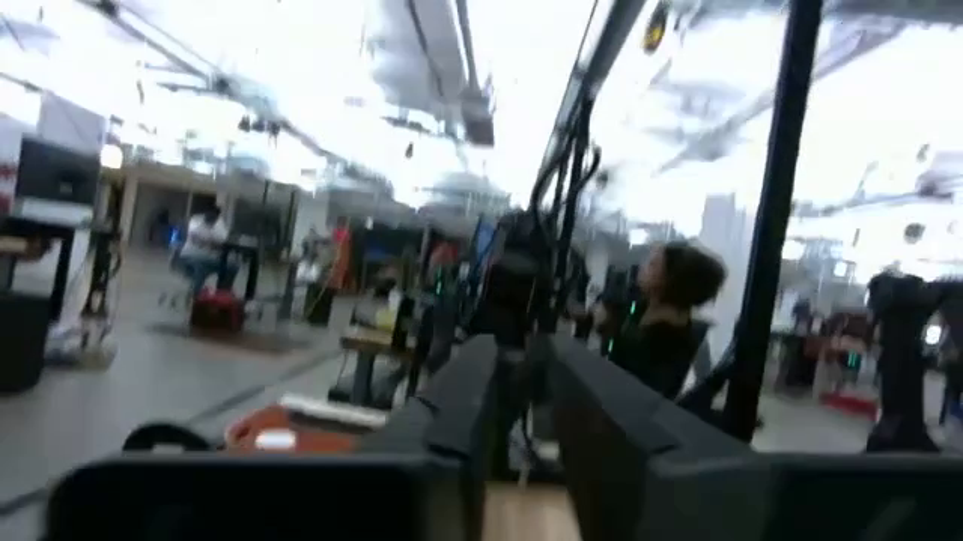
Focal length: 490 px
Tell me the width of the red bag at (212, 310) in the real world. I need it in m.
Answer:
0.46 m
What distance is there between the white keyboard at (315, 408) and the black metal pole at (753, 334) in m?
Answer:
0.72 m
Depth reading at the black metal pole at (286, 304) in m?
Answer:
4.88 m
